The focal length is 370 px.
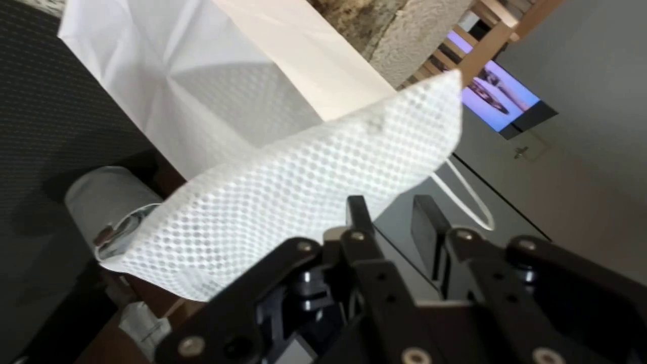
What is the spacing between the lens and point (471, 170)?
382.6 cm

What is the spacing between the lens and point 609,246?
10.996 feet

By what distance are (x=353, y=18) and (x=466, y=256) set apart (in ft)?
1.597

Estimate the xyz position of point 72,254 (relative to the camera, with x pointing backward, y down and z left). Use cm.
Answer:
(-204.2, 39.5, 139.8)

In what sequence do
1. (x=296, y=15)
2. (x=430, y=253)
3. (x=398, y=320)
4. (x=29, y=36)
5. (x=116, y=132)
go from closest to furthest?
1. (x=398, y=320)
2. (x=430, y=253)
3. (x=296, y=15)
4. (x=29, y=36)
5. (x=116, y=132)

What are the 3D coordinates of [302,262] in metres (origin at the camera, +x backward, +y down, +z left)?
(-0.111, 0.024, 0.007)

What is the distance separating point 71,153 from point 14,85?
417 mm

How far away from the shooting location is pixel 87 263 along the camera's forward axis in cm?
222.4

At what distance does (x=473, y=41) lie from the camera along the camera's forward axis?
1125mm

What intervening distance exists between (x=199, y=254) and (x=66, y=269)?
2.397m

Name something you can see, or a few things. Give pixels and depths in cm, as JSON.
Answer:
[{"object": "towel", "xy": [304, 186], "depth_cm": 20.7}]

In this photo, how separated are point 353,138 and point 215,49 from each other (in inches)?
5.51

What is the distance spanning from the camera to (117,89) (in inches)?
13.16

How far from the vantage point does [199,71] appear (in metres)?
0.278

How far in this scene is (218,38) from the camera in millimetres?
262

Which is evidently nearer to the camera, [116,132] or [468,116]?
[116,132]

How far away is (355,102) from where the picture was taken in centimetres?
28.3
